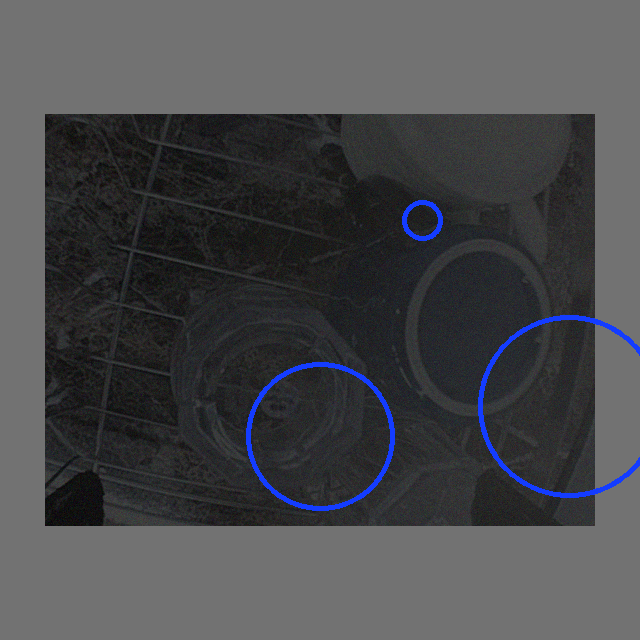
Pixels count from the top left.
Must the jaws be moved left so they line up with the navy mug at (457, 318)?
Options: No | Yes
No

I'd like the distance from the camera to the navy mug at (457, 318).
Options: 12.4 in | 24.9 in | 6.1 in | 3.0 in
6.1 in

